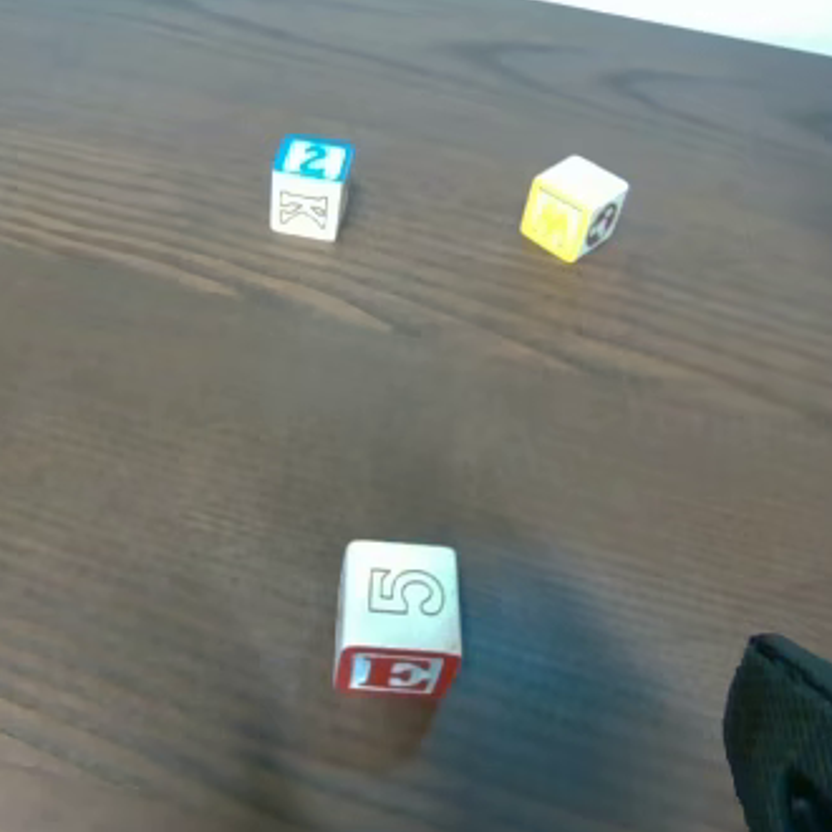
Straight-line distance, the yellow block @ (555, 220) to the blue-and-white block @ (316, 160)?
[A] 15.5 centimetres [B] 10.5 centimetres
B
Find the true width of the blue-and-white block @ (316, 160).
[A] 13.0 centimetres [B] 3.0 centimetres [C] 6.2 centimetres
B
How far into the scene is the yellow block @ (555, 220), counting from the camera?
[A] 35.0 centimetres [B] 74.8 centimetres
A
